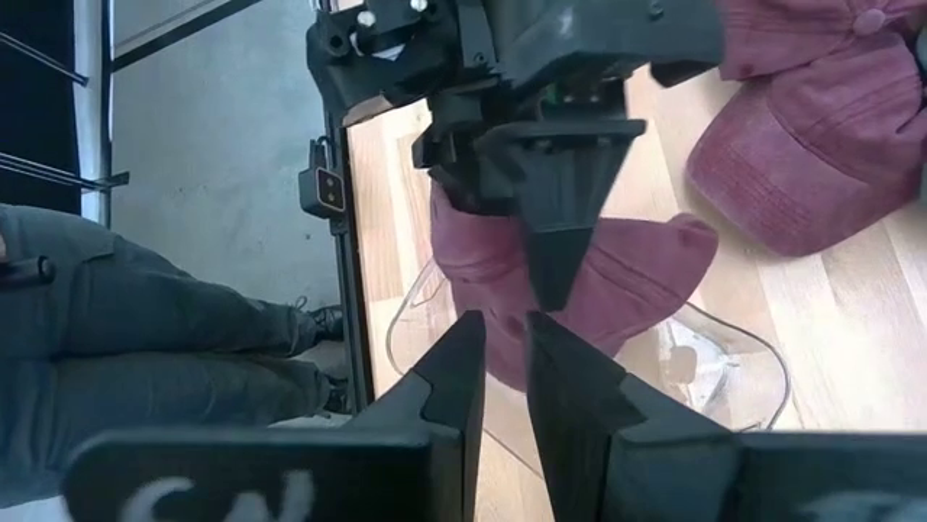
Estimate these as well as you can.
### Which image direction, left or right, takes a centred tool away from the maroon hat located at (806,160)? Answer in JSON.
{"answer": "left"}

### Reading the picture upward from its lower edge, which comes last, the top button located at (871,23) or the maroon hat? Answer in JSON.
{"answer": "the top button"}

### Gripper yanks the maroon hat sideways, camera view: which way does it go, right or left? Answer in JSON.
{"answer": "left"}

